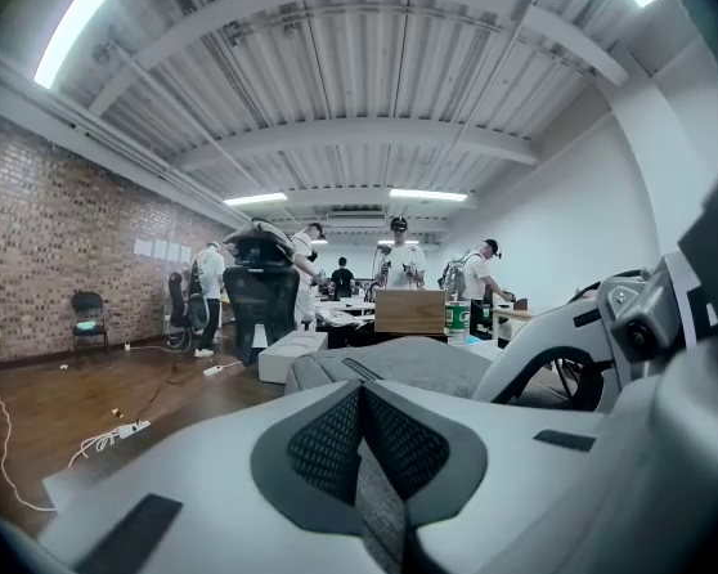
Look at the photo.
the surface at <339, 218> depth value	4.29 metres
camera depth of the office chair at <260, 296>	1.17 metres
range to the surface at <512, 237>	2.68 metres
